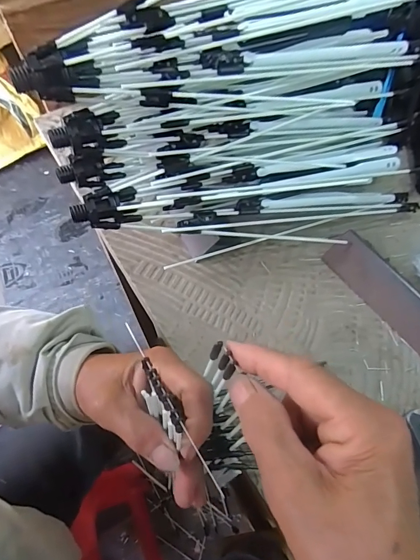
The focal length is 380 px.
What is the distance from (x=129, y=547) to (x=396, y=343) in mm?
913

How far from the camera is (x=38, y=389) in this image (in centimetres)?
25.7

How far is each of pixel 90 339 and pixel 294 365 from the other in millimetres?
185

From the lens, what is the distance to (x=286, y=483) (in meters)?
0.13

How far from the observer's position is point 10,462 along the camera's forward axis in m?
0.43

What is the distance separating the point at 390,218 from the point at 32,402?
0.37 m

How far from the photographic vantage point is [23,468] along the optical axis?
432 millimetres

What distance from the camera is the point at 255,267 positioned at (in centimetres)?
36.9

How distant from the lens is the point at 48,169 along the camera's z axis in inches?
64.16

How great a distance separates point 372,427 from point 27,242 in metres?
1.49

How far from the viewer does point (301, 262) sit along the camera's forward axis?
0.37 m

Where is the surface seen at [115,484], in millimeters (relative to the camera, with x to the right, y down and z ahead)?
(-215, 475, 801)

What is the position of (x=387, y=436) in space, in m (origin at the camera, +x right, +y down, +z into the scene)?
(0.066, 0.059, 0.128)

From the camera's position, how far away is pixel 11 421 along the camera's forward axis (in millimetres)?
275

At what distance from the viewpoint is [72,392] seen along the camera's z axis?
25.6 centimetres

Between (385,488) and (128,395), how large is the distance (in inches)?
6.16

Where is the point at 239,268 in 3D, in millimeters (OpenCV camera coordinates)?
(29, -4, 368)
